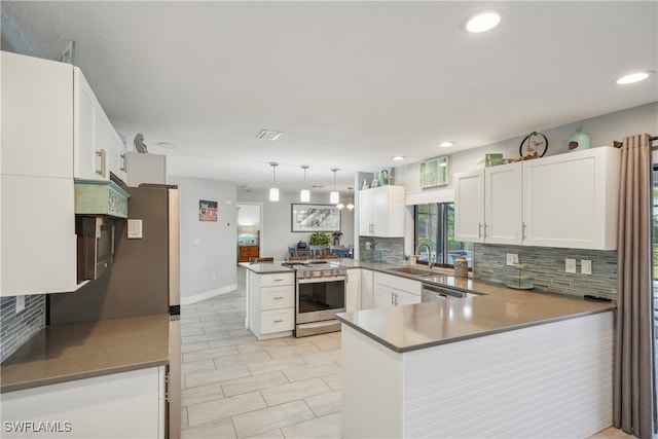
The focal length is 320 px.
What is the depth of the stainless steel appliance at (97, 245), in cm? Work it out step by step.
Endpoints: (93, 215), (93, 280)
Actual span: about 27.2 cm
Span in pixels = 280 - 215 = 65 px
Distance = focal length * actual span / span in pixels = 320 * 27.2 / 65 = 133.9 cm
